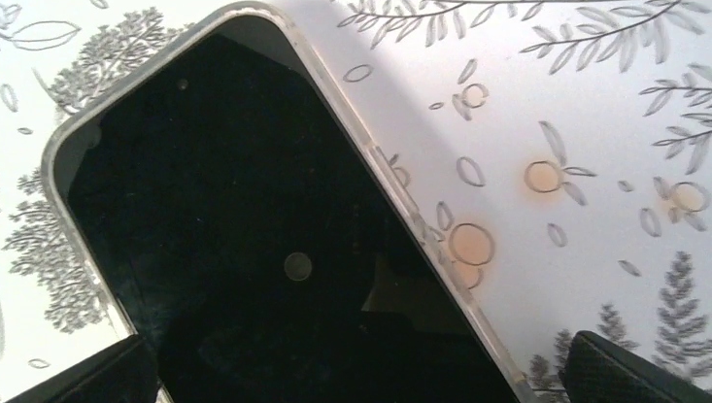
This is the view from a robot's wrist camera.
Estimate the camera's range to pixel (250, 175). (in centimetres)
approximately 10.2 centimetres
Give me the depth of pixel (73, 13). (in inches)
approximately 4.7 inches
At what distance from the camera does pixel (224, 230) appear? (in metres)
approximately 0.101 metres
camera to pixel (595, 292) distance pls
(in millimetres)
approximately 98 millimetres
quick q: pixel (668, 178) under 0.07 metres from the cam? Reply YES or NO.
NO
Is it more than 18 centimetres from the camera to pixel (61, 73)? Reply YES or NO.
NO
